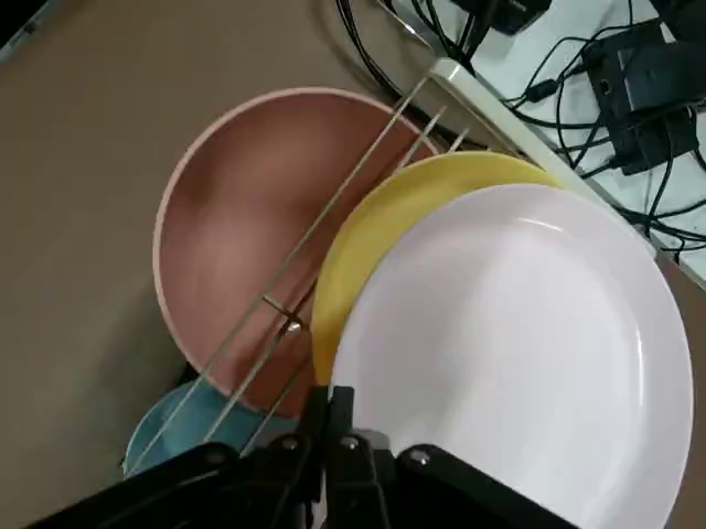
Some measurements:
Comparing how far the pink plate at (507, 354) and the pink bowl at (244, 209) are from the camera, the farther is the pink bowl.
The estimated depth of the yellow plate at (374, 237) from the camera is 0.217 metres.
For the spot at pixel (297, 269) versus the blue dish at (166, 424), the deeper object is the spot at pixel (297, 269).
The spot at pixel (481, 32) has a depth from the camera of 0.418 metres.
Along the camera's viewing axis, the spot at pixel (519, 505) is 0.085 metres out.
With the spot at pixel (629, 506) set to zero depth, the spot at pixel (137, 151) sits at 0.147 metres.
The Euclidean distance from the yellow plate at (374, 237) to the pink bowl at (244, 209) measures 0.148 metres.
